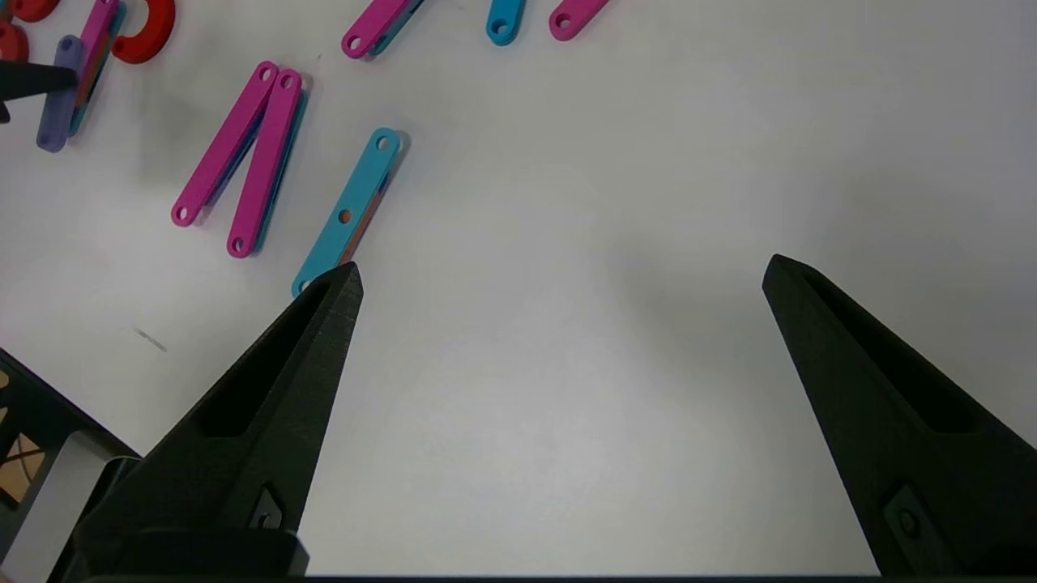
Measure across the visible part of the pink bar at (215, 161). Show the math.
Physical size ≈ 12.8 cm
Edges: (178, 225), (274, 64)
Size in pixels = √((274 − 178)² + (225 − 64)²) = 187 px
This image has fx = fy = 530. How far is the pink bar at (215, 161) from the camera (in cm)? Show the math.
Distance from the camera = focal length × physical size ÷ size in pixels = 530 × 12.8 ÷ 187 = 36.3 cm
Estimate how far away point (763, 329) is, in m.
0.254
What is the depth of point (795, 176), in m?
0.259
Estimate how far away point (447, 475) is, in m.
0.292
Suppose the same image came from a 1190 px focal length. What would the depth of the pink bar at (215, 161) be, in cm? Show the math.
Distance from the camera = focal length × physical size ÷ size in pixels = 1190 × 12.8 ÷ 187 = 81.5 cm
